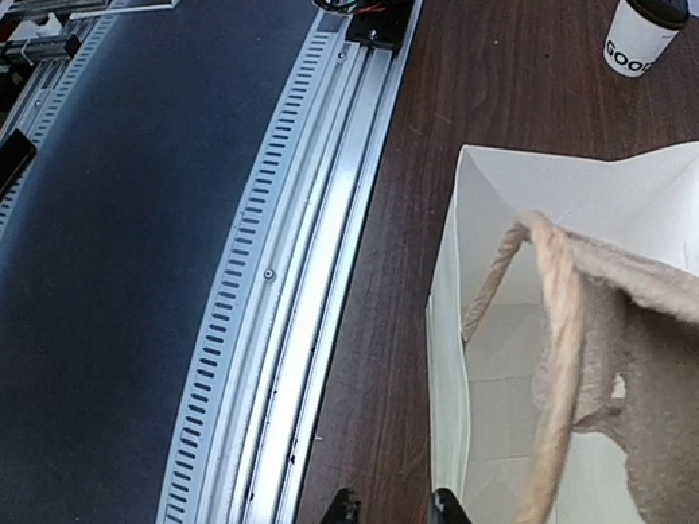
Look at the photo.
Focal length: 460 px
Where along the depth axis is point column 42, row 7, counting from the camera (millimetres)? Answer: About 612 millimetres from the camera.
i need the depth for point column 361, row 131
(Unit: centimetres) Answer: Around 46.9 centimetres.
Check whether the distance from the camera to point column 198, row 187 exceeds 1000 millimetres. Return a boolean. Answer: False
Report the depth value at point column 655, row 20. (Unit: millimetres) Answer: 368 millimetres.
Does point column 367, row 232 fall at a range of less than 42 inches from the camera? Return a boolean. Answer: True
